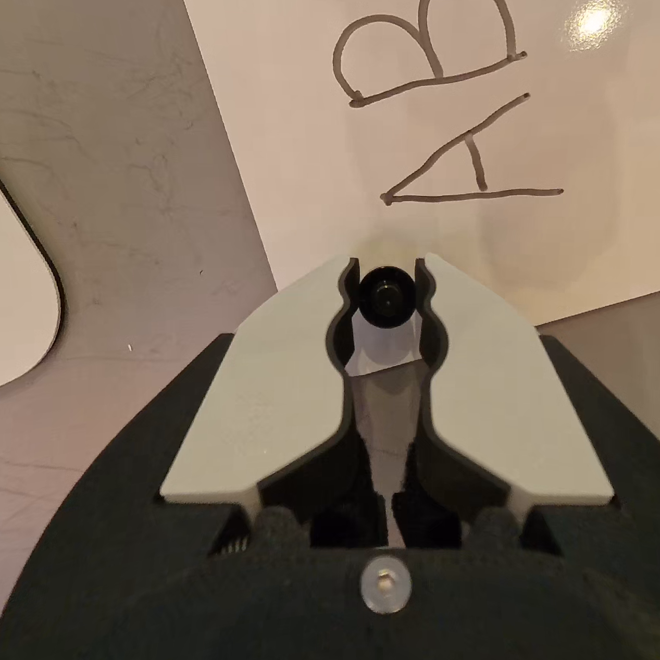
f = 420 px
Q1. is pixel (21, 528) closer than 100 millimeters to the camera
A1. no

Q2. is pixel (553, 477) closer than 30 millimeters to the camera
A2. no

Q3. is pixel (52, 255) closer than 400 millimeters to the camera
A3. yes

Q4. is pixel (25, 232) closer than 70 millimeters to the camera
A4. no

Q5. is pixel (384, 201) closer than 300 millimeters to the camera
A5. yes

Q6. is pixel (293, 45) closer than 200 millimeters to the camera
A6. yes

